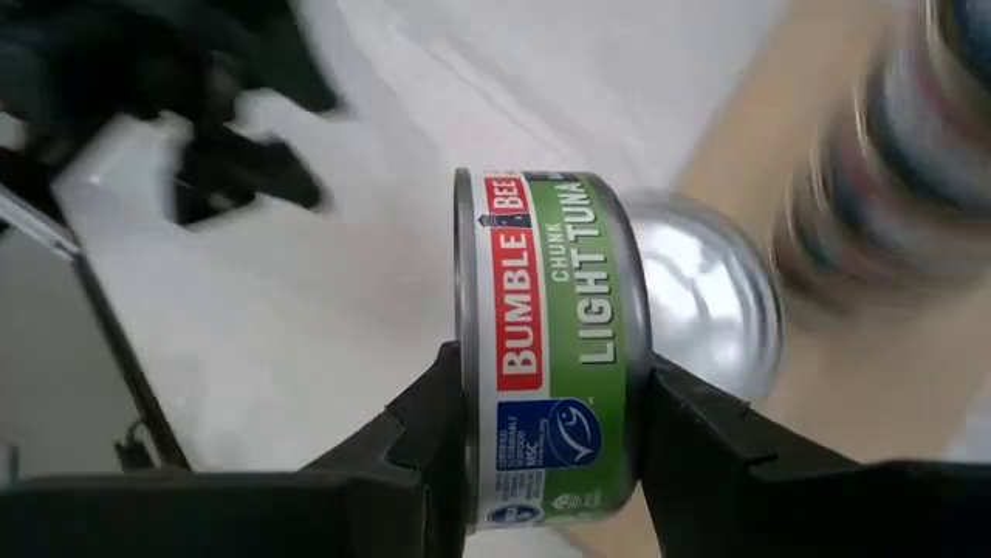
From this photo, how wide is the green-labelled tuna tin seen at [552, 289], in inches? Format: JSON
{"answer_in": 1.4}
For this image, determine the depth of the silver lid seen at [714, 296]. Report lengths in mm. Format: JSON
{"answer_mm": 162}
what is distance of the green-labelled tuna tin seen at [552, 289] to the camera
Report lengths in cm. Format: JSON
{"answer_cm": 9.1}
